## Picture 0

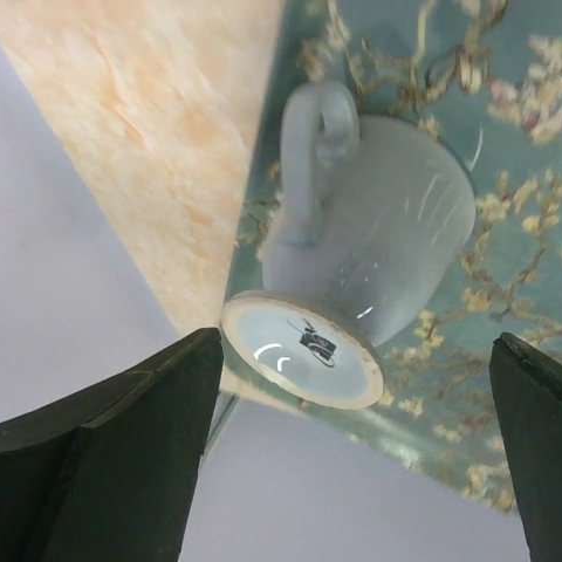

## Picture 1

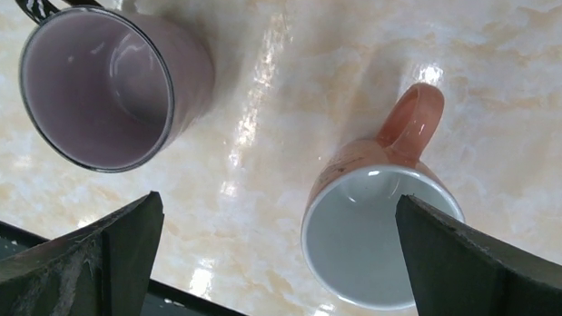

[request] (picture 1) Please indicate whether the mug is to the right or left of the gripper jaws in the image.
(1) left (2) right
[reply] 1
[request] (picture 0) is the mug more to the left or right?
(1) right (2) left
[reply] 1
